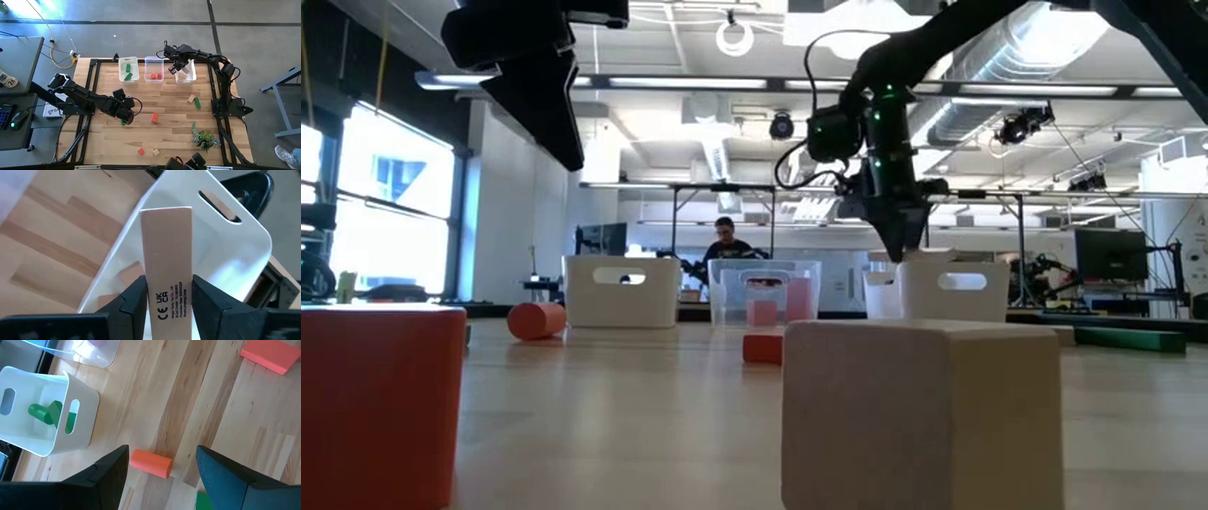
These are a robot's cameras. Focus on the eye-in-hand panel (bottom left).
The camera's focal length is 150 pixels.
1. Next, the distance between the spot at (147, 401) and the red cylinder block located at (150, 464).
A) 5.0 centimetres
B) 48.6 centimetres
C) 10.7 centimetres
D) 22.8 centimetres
C
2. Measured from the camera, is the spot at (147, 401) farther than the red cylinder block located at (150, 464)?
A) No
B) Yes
B
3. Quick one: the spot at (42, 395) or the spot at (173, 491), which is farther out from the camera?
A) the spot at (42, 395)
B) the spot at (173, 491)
A
